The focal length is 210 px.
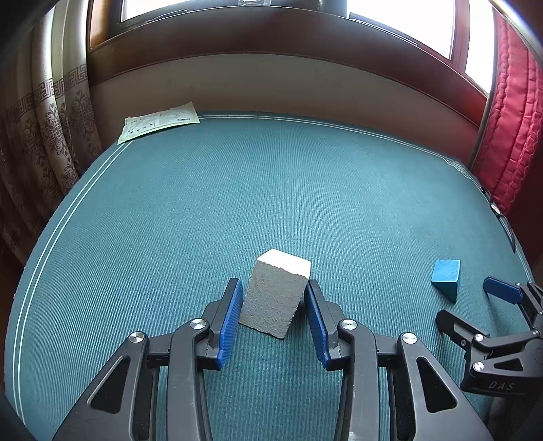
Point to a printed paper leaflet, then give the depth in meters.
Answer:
(160, 120), 0.289 meters

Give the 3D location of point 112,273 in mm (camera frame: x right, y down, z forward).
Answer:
(-121, 33, 123)

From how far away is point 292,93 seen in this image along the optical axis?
35.3 centimetres

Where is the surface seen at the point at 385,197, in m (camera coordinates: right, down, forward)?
(0.127, -0.037, 0.208)

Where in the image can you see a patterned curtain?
[44, 136]

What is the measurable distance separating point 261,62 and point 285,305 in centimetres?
41.7

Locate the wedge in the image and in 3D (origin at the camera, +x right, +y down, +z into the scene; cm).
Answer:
(446, 276), at (15.0, 4.0, 12.9)

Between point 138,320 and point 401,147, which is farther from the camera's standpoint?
point 401,147

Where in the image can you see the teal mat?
(238, 187)

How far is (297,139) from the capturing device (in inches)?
10.74

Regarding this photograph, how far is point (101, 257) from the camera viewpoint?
0.13 m

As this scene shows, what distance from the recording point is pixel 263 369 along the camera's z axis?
0.320ft

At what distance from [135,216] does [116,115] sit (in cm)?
42.6

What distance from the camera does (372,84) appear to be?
1.054 feet

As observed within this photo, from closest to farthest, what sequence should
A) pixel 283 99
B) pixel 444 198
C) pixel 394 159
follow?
pixel 444 198 → pixel 394 159 → pixel 283 99

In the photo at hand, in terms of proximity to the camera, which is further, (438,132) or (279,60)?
(438,132)

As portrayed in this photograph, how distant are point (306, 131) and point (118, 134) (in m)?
0.47

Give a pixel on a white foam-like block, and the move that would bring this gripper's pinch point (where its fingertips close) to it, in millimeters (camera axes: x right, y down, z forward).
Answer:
(275, 292), offset (2, -2, -22)

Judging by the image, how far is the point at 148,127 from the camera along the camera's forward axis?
27.5 cm

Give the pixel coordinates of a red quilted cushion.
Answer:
(509, 119)

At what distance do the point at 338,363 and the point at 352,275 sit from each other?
88 millimetres

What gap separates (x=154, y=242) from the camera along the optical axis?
0.15 meters

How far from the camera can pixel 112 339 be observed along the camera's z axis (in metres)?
0.09
